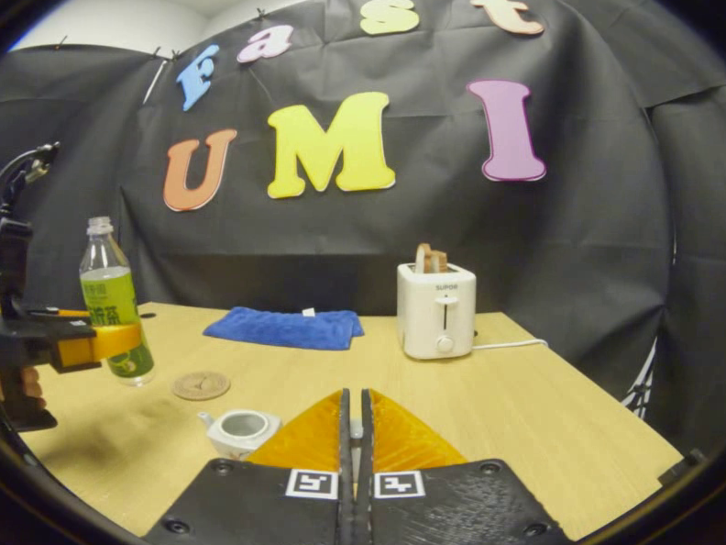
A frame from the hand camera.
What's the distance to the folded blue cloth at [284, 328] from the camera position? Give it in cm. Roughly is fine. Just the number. 67
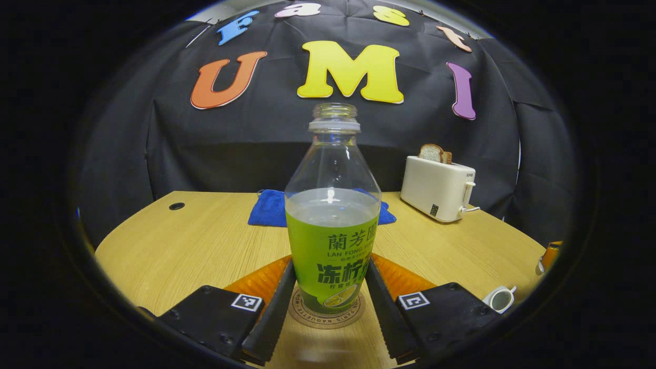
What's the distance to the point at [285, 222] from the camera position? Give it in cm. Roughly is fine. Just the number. 33
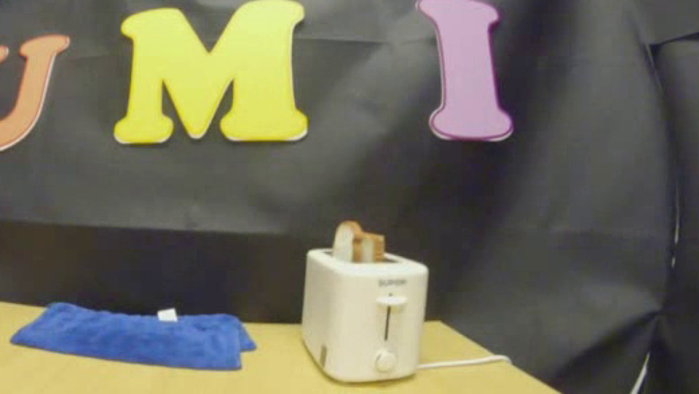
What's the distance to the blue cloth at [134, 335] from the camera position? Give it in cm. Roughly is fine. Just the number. 57
